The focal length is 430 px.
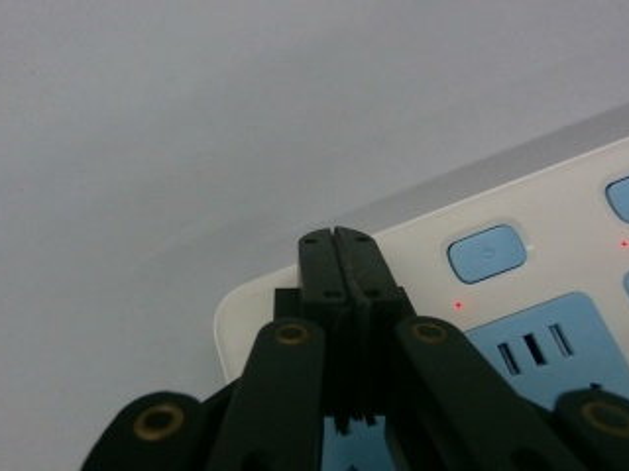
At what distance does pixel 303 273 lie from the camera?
8.8cm

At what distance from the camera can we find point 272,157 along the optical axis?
158 millimetres

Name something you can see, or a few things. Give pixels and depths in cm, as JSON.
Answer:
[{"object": "blue switch button", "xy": [486, 254], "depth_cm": 10.9}]

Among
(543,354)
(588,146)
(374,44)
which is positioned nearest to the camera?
(543,354)

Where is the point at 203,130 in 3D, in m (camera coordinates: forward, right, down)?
(0.164, -0.043, -0.041)

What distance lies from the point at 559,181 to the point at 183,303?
120 mm

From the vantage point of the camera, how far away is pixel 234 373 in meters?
0.110

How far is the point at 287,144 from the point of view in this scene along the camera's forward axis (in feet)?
0.519

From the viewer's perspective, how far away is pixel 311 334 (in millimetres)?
71

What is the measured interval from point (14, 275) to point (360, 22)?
16.7cm

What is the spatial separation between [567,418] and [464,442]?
1.7cm

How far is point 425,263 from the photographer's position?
0.111m

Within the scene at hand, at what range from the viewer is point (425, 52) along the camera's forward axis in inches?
6.33

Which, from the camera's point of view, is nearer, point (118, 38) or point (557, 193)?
point (557, 193)

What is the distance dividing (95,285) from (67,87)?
0.090m

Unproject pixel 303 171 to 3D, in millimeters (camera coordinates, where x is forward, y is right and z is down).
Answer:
(154, -4, -23)

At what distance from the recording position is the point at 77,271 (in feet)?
0.511

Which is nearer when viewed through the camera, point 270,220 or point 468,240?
point 468,240
